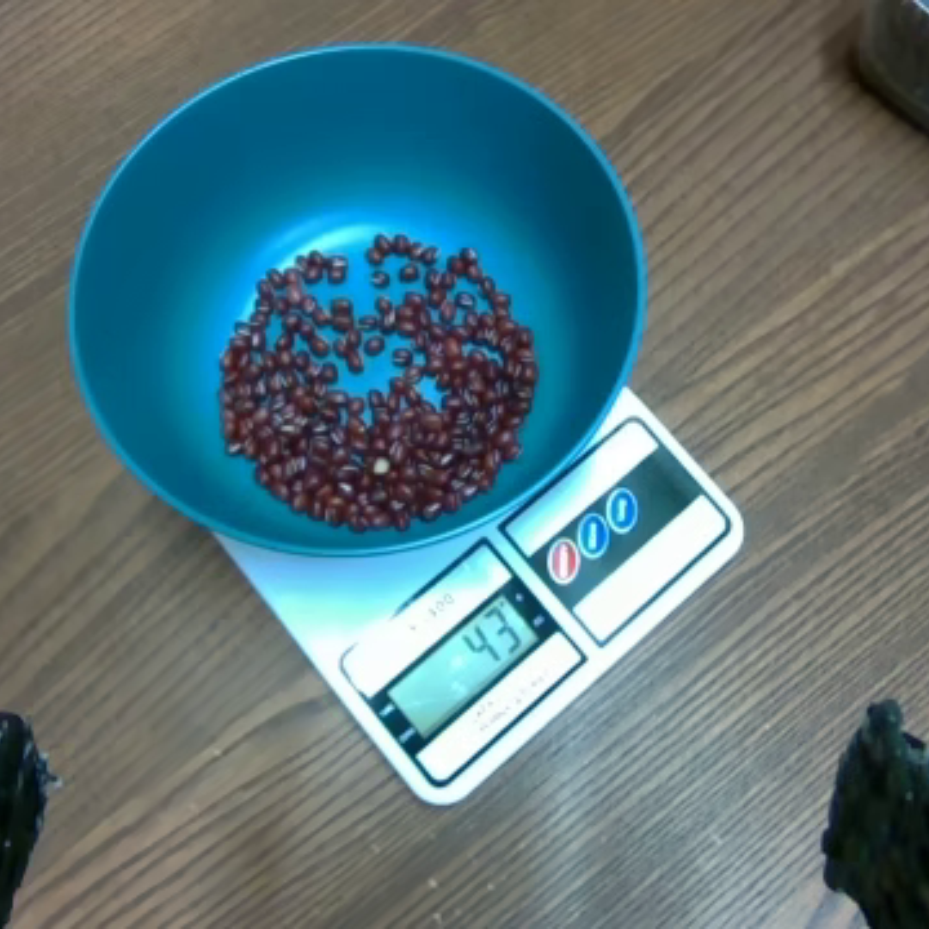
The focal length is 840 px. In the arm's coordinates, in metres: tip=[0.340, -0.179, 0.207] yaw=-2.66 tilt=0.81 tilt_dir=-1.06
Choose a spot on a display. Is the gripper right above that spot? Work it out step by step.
Display: pixel (489, 643)
Where the gripper would land: (463, 772)
Error right in the image ~ 0.008 m
Error up in the image ~ 0.042 m
Image right, in the arm's axes = (cos(yaw), sin(yaw)) = (cos(-2.66), sin(-2.66)) = (-0.886, -0.463)
Image up, in the arm's axes = (-sin(yaw), cos(yaw)) = (0.463, -0.886)
Move = error right * image right + error up * image up = 0.008 * (-0.886, -0.463) + 0.042 * (0.463, -0.886) = (0.012, -0.041) m
Target = tip + move = (0.340, -0.179) + (0.012, -0.041) = (0.352, -0.220) m
Length of the move = sqrt(0.012**2 + (-0.041)**2) = 0.043 m
Lined up (within 0.02 m)? 0.043 >= 0.02, so no
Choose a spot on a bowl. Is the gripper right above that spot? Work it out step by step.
Bowl: pixel (352, 143)
Where the gripper would land: (463, 772)
Error right in the image ~ -0.040 m
Error up in the image ~ 0.208 m
Image right, in the arm's axes = (cos(yaw), sin(yaw)) = (cos(-2.66), sin(-2.66)) = (-0.886, -0.463)
Image up, in the arm's axes = (-sin(yaw), cos(yaw)) = (0.463, -0.886)
Move = error right * image right + error up * image up = -0.040 * (-0.886, -0.463) + 0.208 * (0.463, -0.886) = (0.132, -0.166) m
Target = tip + move = (0.340, -0.179) + (0.132, -0.166) = (0.472, -0.345) m
Length of the move = sqrt(0.132**2 + (-0.166)**2) = 0.212 m
Lined up (within 0.02 m)? 0.212 >= 0.02, so no
